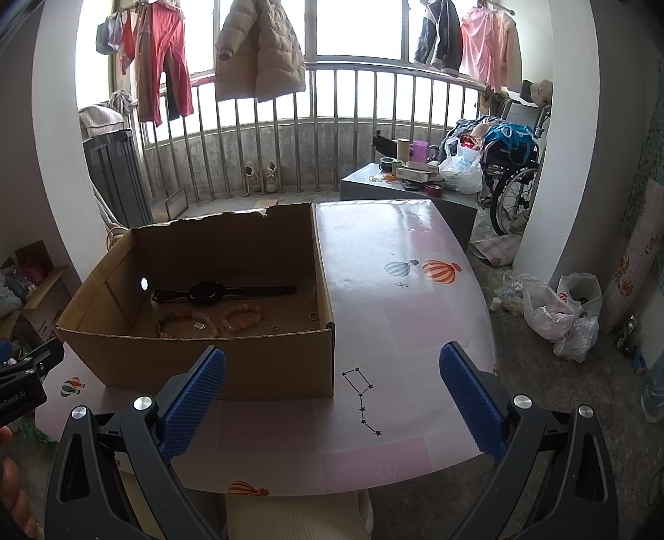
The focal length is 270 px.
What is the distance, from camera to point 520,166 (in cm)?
110.0

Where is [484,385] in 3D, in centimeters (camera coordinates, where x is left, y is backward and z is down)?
(-5.1, -7.1, 3.8)

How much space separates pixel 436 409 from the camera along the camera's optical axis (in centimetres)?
22.5

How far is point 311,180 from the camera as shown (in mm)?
2013

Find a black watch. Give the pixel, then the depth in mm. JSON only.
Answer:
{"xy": [212, 292], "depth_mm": 349}

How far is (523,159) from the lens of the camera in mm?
1048

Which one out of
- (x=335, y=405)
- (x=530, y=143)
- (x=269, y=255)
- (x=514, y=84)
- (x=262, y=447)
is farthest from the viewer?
(x=514, y=84)

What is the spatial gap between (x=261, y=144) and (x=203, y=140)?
475 millimetres

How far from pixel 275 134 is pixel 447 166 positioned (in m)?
1.344

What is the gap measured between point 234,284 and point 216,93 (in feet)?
4.142

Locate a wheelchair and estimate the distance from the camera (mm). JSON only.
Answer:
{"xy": [514, 179], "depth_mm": 1170}

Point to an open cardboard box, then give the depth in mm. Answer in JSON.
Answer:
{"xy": [264, 369], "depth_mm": 196}

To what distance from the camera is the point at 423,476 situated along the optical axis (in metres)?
0.174

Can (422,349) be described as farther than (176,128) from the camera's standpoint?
No

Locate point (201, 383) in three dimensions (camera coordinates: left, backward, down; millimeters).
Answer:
(47, -81, 40)

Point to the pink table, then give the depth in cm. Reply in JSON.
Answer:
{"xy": [398, 317], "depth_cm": 33.3}

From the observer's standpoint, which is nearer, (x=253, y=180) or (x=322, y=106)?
(x=322, y=106)

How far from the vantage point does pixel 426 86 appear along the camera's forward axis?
1.575 meters

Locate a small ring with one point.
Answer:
(312,317)

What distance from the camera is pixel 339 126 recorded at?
1770 millimetres

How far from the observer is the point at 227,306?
13.63 inches

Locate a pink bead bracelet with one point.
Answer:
[243, 317]

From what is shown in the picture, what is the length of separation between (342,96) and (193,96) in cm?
112.4
